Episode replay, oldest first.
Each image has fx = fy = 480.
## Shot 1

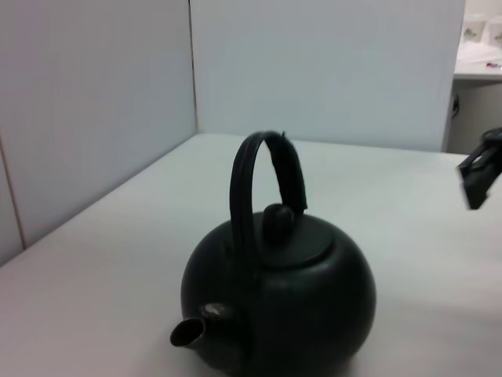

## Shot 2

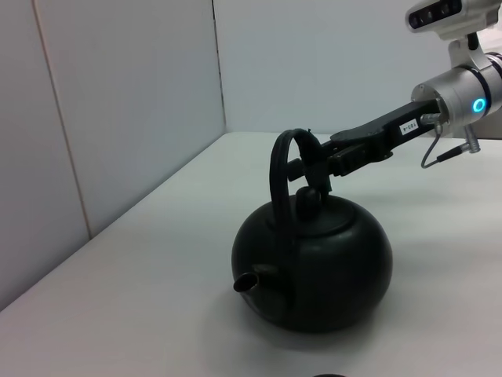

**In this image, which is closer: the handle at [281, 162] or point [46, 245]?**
handle at [281, 162]

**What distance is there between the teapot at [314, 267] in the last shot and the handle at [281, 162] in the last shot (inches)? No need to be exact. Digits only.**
3

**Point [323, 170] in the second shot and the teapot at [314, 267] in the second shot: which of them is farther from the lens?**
point [323, 170] in the second shot

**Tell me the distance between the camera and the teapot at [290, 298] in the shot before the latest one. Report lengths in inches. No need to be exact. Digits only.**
11

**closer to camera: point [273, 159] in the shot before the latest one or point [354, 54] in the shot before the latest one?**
point [273, 159] in the shot before the latest one

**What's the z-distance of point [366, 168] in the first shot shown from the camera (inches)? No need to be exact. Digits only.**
26

